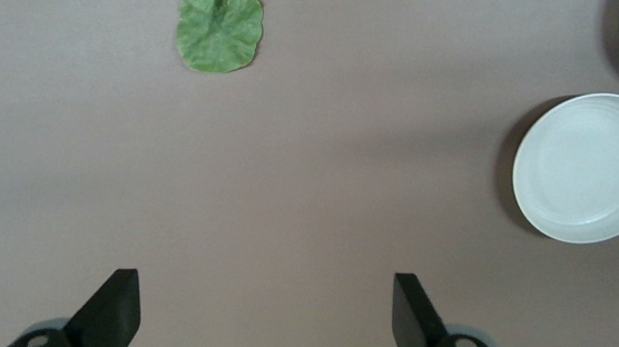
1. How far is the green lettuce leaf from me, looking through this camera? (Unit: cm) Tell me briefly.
52.9cm from the camera.
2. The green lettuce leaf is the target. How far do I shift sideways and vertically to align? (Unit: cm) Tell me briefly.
Adjust 8.1cm left and 15.5cm up.
